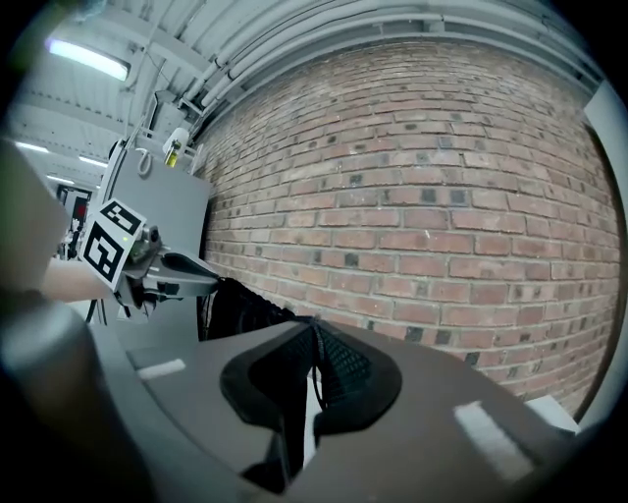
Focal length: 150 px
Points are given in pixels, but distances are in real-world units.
pixel (x=442, y=314)–pixel (x=377, y=247) distance - 235 millimeters.
pixel (x=308, y=301) vs pixel (x=197, y=278) nearer camera - Pixel (x=197, y=278).
sensor-to-pixel (x=442, y=314) distance - 274 millimeters.
deeper of pixel (x=416, y=191) and pixel (x=245, y=239) - Pixel (x=245, y=239).
depth to pixel (x=392, y=328) - 325 millimeters.
pixel (x=377, y=247) distance from lens - 365 millimeters.
